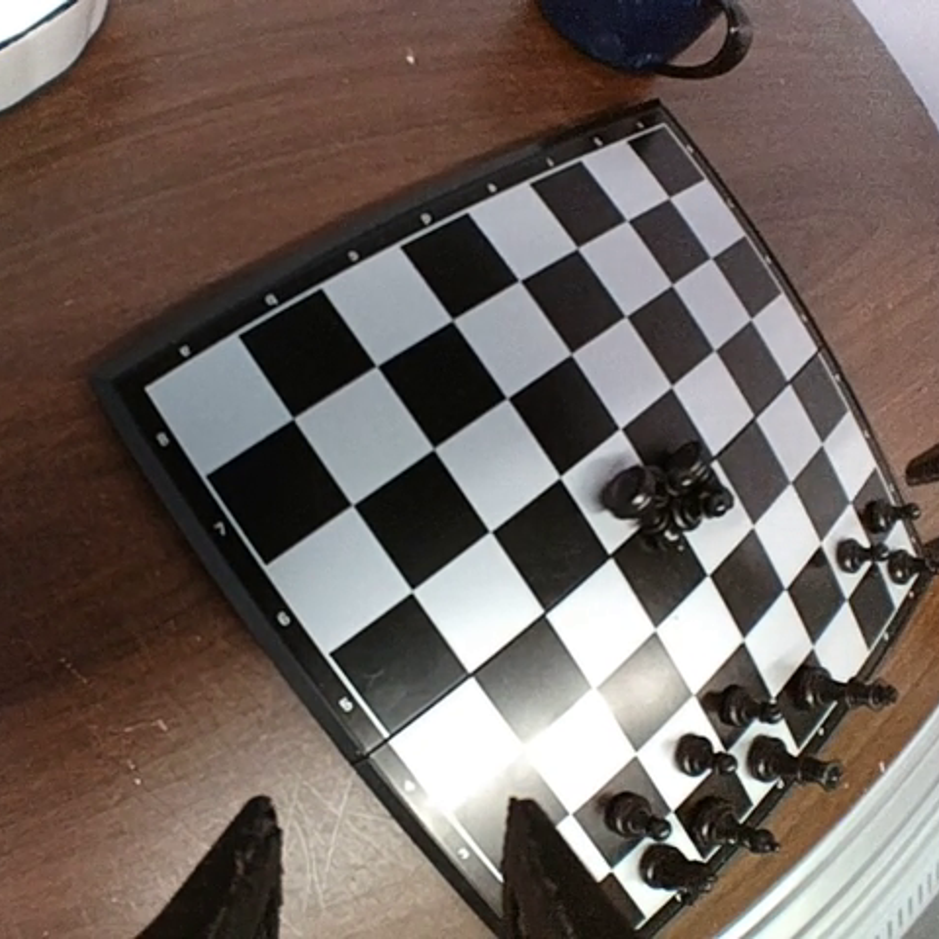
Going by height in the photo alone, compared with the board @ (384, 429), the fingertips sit lower.
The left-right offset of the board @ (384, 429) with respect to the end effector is 0.003 meters to the left.
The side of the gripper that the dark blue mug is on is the right.
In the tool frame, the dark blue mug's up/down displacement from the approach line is 0.181 meters up.
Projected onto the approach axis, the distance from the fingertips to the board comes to 0.129 meters.
